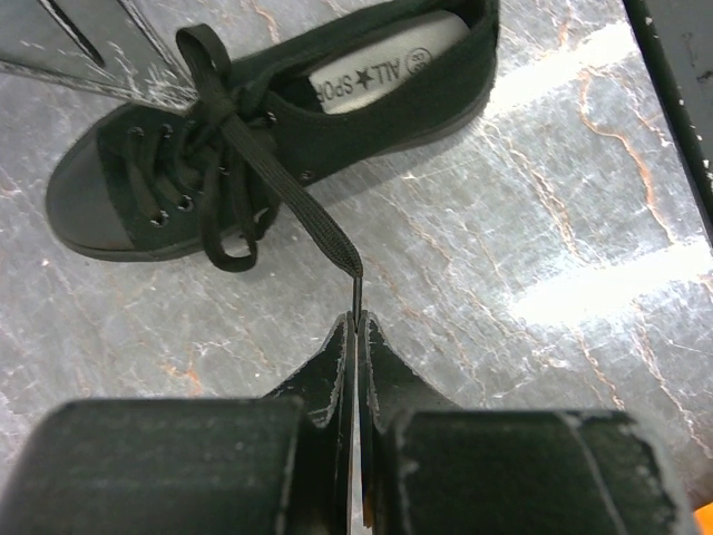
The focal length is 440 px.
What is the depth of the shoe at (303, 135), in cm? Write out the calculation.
Real size ≈ 19.2 cm
Endpoints: (83, 138), (447, 134)
Size in pixels = √((447 - 83)² + (138 - 134)²) = 364 px
Distance from the camera = focal length · real size / size in pixels = 440 · 19.2 / 364 = 23.2 cm
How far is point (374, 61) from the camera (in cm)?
21.5
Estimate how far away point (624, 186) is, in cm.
21.5
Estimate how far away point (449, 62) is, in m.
0.165
